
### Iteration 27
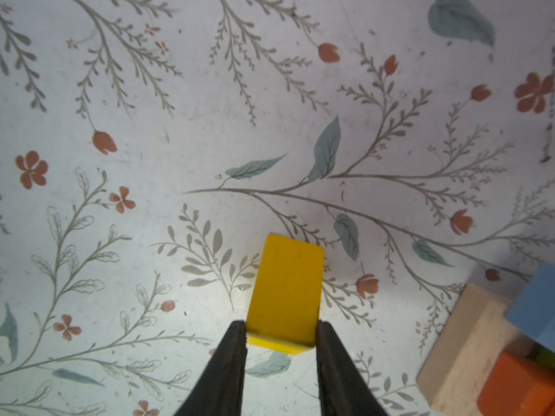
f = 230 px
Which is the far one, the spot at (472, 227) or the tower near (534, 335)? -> the spot at (472, 227)

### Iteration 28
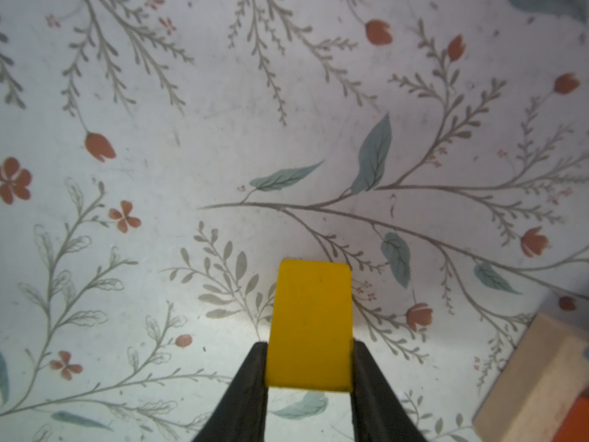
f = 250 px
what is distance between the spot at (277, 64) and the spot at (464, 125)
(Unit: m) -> 0.072 m
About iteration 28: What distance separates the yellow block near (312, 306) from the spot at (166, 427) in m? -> 0.100 m
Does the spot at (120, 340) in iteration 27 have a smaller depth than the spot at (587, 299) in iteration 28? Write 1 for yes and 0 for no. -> 0
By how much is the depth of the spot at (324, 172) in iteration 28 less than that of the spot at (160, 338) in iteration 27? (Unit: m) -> 0.034 m
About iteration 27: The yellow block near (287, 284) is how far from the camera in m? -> 0.101 m
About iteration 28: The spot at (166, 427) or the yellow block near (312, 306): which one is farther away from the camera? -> the spot at (166, 427)
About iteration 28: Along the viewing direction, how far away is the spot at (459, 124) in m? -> 0.087 m
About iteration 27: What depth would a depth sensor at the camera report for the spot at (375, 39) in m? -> 0.099 m
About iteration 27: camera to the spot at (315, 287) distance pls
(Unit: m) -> 0.101 m
